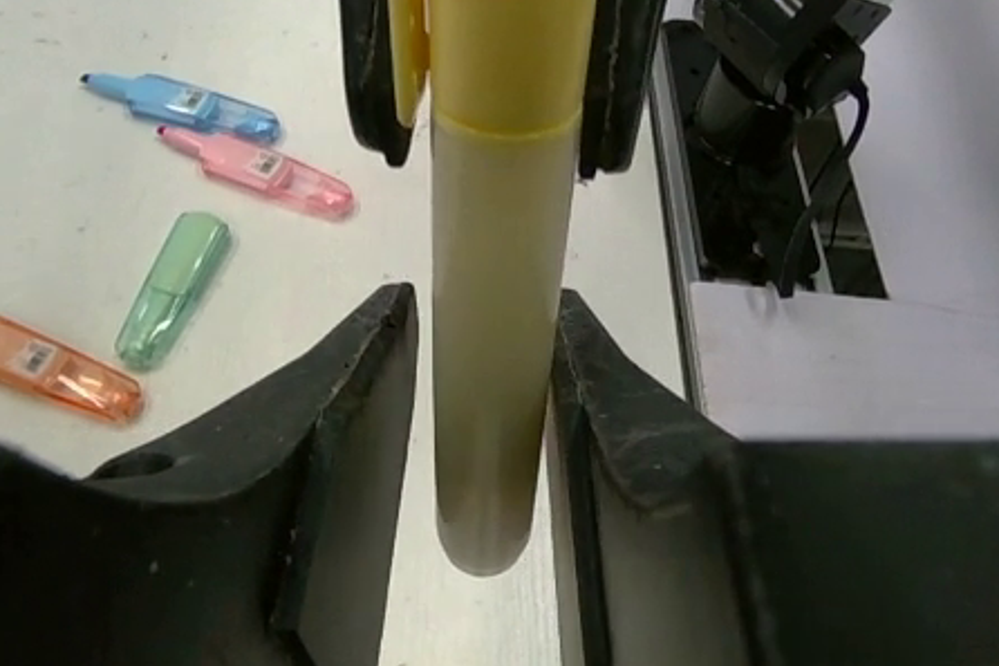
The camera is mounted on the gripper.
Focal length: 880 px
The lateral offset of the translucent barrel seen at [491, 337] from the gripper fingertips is 4 millimeters to the right.
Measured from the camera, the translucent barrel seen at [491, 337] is 99 millimeters away.
